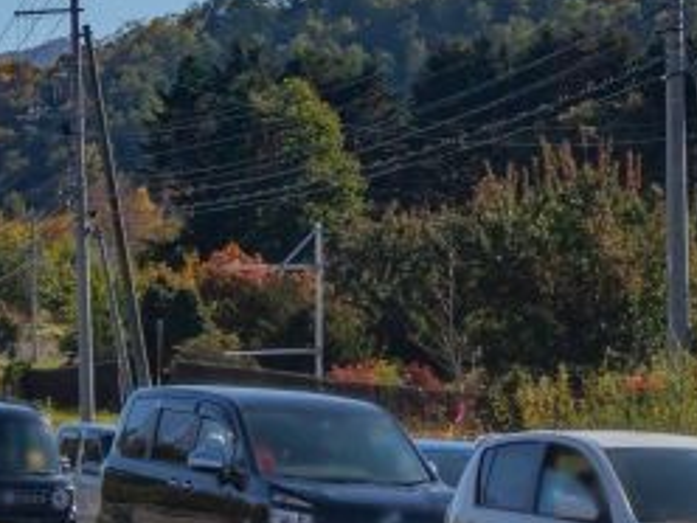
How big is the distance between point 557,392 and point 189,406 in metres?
16.5

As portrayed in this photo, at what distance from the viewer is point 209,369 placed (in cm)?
6913

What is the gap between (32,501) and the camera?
28.6 m

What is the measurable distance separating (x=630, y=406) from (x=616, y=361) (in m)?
21.5

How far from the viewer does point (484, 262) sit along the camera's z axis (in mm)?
62076

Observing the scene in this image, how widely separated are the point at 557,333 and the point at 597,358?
1017mm

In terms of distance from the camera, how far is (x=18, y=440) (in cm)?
2943

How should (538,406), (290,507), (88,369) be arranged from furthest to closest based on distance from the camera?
1. (88,369)
2. (538,406)
3. (290,507)

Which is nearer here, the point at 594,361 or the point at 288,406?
the point at 288,406

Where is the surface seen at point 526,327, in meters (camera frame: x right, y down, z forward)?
(3.94, 1.46, 62.20)

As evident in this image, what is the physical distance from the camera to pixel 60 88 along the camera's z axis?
7673 centimetres

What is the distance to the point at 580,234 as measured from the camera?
61616 mm

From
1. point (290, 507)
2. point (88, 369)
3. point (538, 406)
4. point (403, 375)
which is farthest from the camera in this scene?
point (403, 375)

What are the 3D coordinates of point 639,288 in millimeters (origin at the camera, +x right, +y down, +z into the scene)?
(6311, 576, 61196)

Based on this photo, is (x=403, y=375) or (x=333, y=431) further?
(x=403, y=375)

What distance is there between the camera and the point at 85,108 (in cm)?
6237

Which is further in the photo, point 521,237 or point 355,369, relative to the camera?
point 355,369

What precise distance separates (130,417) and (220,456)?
2260 mm

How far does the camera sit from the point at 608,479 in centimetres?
1825

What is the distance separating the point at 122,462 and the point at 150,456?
596mm

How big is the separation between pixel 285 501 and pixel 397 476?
1.42 meters

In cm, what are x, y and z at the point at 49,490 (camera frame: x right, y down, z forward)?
(-311, 238, 2883)

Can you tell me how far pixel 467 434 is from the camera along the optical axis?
177ft
